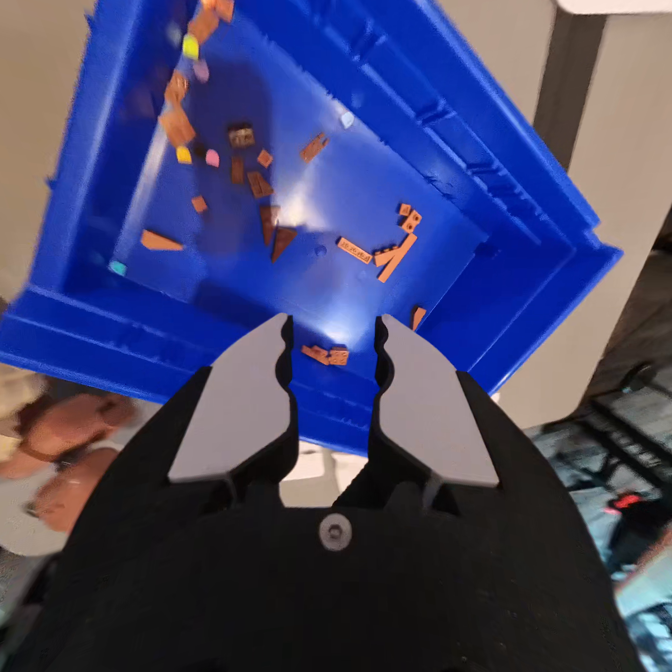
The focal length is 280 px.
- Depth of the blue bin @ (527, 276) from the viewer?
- 220 mm
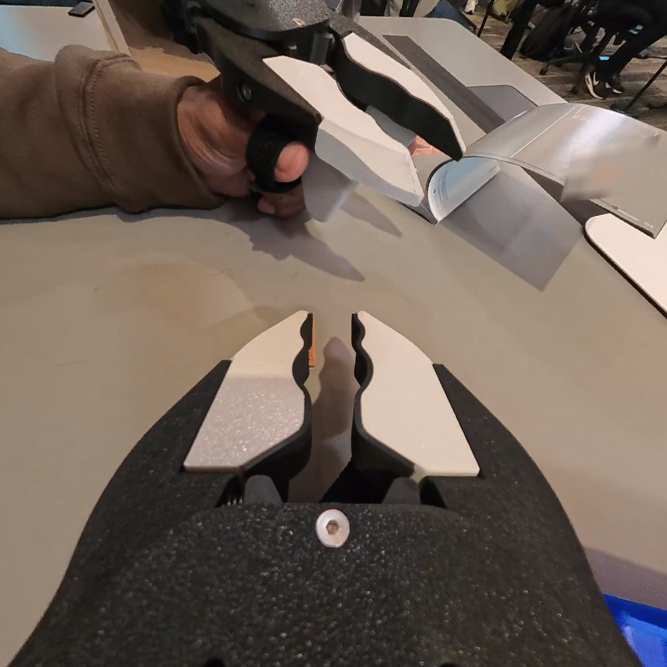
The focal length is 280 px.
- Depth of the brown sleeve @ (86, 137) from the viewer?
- 176 mm
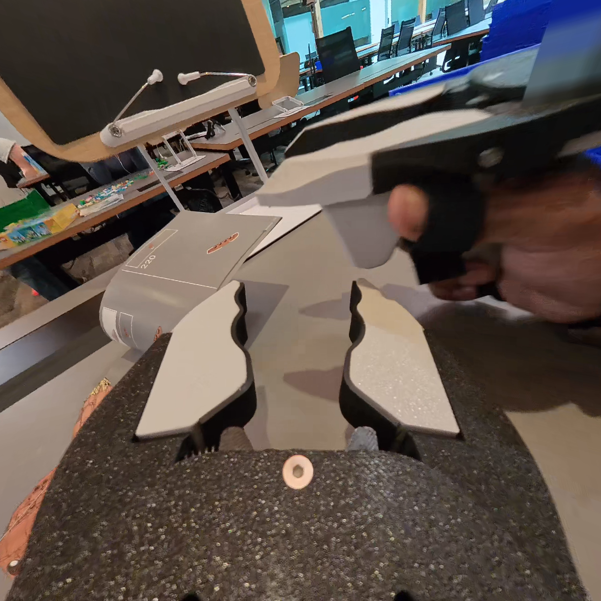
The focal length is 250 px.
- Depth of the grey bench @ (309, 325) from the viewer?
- 226 mm
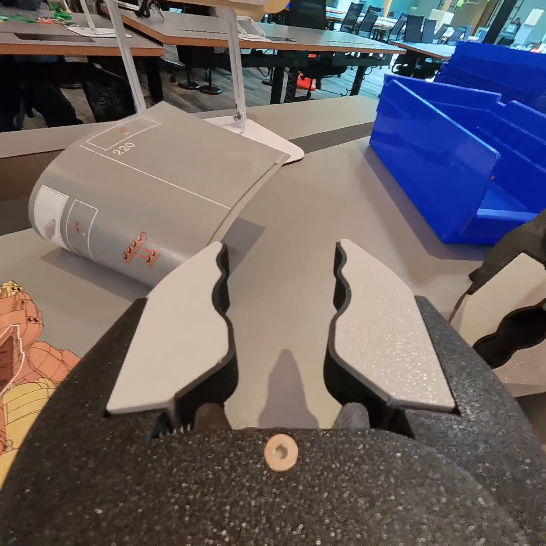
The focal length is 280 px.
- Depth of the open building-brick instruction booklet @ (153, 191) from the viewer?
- 176 mm
